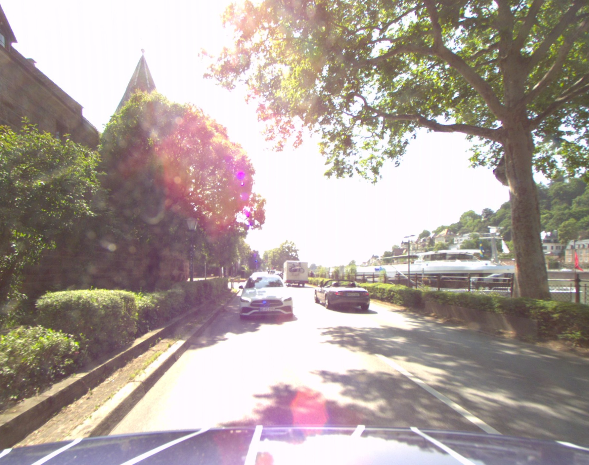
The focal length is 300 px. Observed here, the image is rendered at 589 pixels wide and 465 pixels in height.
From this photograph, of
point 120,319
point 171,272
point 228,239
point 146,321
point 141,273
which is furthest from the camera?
point 171,272

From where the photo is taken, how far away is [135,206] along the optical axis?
12035 mm

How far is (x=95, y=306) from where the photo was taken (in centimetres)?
418

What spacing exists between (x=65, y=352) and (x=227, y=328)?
17.9ft

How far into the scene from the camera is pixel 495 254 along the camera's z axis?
3314 centimetres

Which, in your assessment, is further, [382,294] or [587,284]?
[382,294]

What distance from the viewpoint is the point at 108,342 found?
159 inches

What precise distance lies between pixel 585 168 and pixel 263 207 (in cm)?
1550

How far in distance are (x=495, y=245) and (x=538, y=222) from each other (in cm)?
2704

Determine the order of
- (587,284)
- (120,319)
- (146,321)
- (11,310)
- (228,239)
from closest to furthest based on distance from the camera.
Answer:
(120,319) → (146,321) → (11,310) → (587,284) → (228,239)

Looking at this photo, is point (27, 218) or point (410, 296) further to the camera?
point (410, 296)

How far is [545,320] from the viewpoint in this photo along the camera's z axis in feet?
23.2

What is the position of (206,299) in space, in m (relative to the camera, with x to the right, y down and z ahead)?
(-3.90, 2.92, 12.58)

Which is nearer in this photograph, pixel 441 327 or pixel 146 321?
pixel 146 321

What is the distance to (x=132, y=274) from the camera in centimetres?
2000

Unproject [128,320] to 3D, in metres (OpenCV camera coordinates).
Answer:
(-2.85, 1.49, 4.70)

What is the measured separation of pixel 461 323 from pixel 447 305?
2.95ft

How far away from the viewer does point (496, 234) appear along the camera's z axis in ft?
110

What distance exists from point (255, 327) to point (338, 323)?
2.66 meters

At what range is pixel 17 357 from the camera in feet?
8.44

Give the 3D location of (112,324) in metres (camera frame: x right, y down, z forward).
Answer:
(-2.76, 1.38, 4.11)

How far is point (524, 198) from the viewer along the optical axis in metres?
9.84

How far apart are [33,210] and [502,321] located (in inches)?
482
